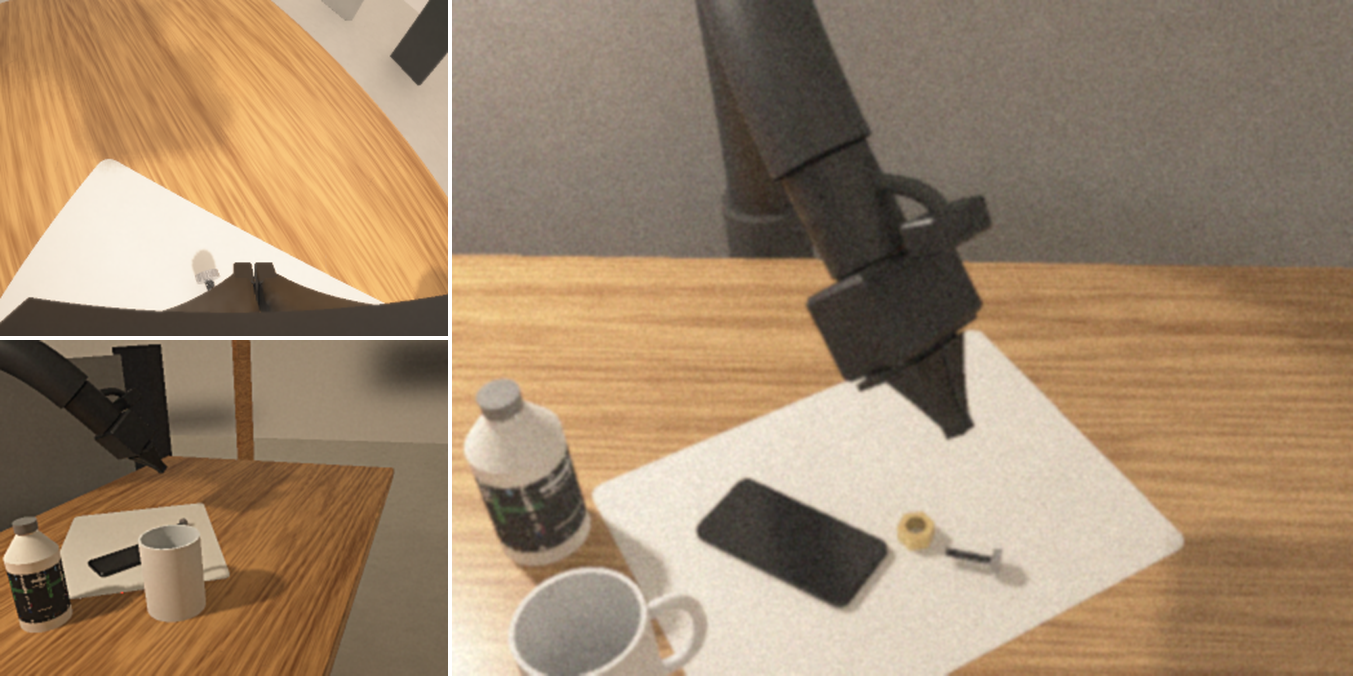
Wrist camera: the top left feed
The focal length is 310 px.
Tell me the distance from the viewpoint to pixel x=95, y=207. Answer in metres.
Maybe 0.257 m.
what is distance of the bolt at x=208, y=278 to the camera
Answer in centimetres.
It's roughly 22.8 cm from the lens.
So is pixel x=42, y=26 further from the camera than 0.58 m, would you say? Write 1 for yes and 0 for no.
0
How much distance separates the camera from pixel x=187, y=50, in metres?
The depth is 0.403 m.
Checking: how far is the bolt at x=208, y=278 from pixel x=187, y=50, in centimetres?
It comes to 30.1 cm.
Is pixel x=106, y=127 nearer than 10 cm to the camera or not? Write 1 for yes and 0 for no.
0
